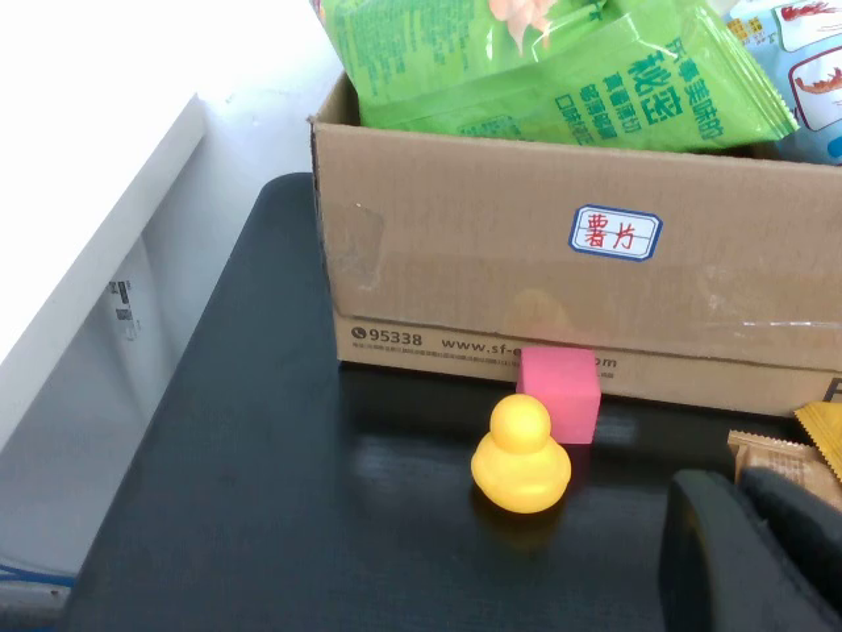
What's the camera's distance to the pink block at (559, 375) (cm)? Roughly is fine. Spell it out. forty centimetres
How much jaw opening does the yellow rubber duck at (519, 466) require (cm)? Roughly is fine. Spell it out. four centimetres
Estimate how far from the lens the yellow snack packet at (820, 418) is. [cm] Roughly is fine. Spell it out. forty centimetres
